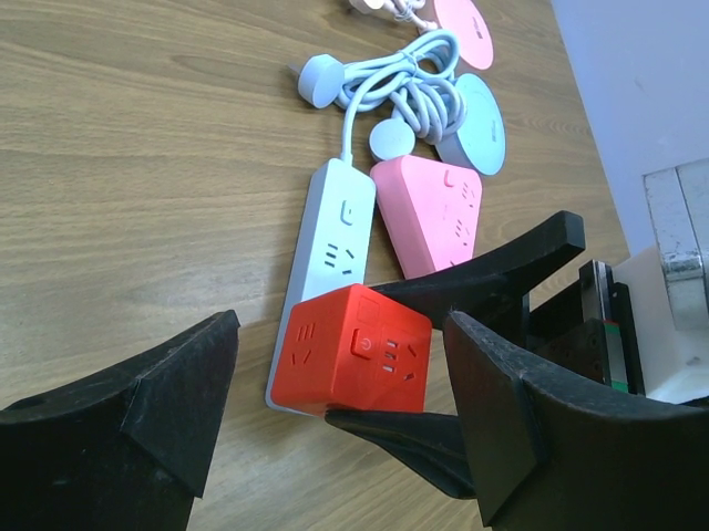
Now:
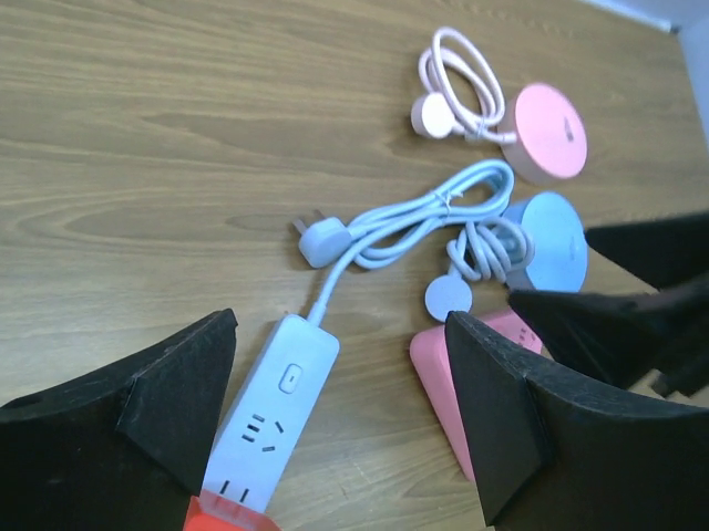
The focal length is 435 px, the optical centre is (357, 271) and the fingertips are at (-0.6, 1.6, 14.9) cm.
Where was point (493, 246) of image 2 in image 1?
[437, 105]
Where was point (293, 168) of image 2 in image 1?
[235, 19]
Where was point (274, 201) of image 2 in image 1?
[219, 48]
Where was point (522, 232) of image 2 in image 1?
[459, 98]
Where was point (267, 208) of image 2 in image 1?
[213, 53]
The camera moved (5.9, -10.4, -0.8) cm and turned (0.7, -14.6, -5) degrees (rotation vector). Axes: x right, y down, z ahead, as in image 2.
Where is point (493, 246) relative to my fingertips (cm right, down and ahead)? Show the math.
Match in image 1: (437, 105)
Lens distortion: small
Without the rotation = (437, 105) rotated by (-0.7, 14.6, 5) degrees = (575, 110)
Shift in y = 110 − 246 = -136 px
Pixels from centre = 110 − 271 = -161 px
Depth = (focal length × move down − pixels from centre × move ahead) ÷ shift = (435 × (-10.4) − (-161) × (-0.8)) ÷ (-136) = (-4524 − 128.8) ÷ (-136) = -4652.8 ÷ (-136) = 34.2 cm
Right of the camera = (x − centre x) × depth ÷ focal length = (493 − 357) × 34.2 ÷ 435 = 10.7 cm
Down from the camera = (y − centre y) × depth ÷ focal length = (246 − 271) × 34.2 ÷ 435 = -2.0 cm
Offset = (right, down, depth) − fingertips = (10.7, -2.0, 34.2) − (-0.6, 1.6, 14.9) = (11.3, -3.6, 19.3) cm
Between the fingers? no
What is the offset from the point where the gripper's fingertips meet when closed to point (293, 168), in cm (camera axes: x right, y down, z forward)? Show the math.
Match in image 1: (235, 19)
Lens distortion: small
Without the rotation = (235, 19) rotated by (-0.7, 14.6, 5) degrees = (370, 29)
Shift in y = 29 − 168 = -139 px
Pixels from centre = 29 − 271 = -242 px
Depth = (focal length × move down − pixels from centre × move ahead) ÷ shift = (435 × (-10.4) − (-242) × (-0.8)) ÷ (-139) = (-4524 − 193.6) ÷ (-139) = -4717.6 ÷ (-139) = 33.9 cm
Right of the camera = (x − centre x) × depth ÷ focal length = (293 − 357) × 33.9 ÷ 435 = -5.0 cm
Down from the camera = (y − centre y) × depth ÷ focal length = (168 − 271) × 33.9 ÷ 435 = -8.0 cm
Offset = (right, down, depth) − fingertips = (-5.0, -8.0, 33.9) − (-0.6, 1.6, 14.9) = (-4.4, -9.6, 19.0) cm
Between the fingers? no
